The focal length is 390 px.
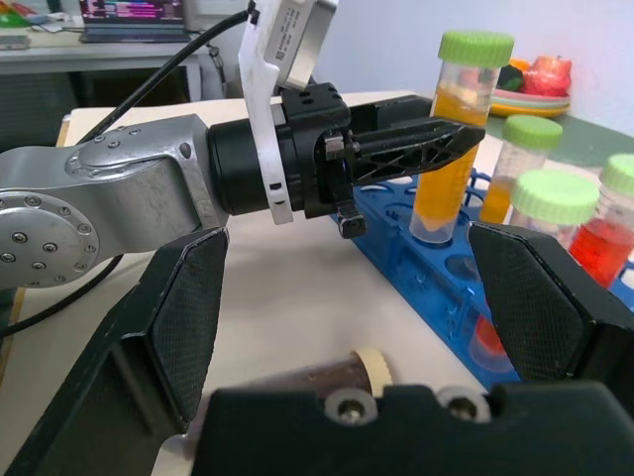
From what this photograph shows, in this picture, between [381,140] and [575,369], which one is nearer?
[575,369]

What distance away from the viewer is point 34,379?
8.02 inches

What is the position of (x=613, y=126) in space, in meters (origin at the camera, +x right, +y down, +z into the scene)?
(0.454, -0.167, 0.591)

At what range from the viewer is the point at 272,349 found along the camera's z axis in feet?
0.75

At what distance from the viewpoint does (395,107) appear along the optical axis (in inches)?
8.95

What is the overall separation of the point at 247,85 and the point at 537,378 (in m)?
0.14

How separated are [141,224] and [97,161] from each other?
3.3 centimetres

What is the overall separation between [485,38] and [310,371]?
179mm

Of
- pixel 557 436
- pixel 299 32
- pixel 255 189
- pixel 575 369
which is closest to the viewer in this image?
pixel 557 436

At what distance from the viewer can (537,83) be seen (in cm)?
64.9

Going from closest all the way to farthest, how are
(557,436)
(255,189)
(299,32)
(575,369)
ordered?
(557,436) → (575,369) → (299,32) → (255,189)

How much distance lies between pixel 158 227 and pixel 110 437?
13.5 centimetres

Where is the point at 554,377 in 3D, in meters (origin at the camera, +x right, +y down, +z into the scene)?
(0.042, 0.025, 0.068)

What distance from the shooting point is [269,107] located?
166 millimetres

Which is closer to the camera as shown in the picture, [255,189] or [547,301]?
[547,301]

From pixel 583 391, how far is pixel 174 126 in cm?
17.8

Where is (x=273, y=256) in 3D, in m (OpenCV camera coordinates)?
(-0.031, 0.015, 0.306)

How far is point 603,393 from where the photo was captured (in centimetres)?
4.9

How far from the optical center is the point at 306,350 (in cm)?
23.0

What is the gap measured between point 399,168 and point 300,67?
6.6 cm

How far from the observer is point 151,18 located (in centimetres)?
110.7

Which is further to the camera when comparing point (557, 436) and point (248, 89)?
point (248, 89)

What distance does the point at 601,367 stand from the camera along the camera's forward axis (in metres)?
0.06
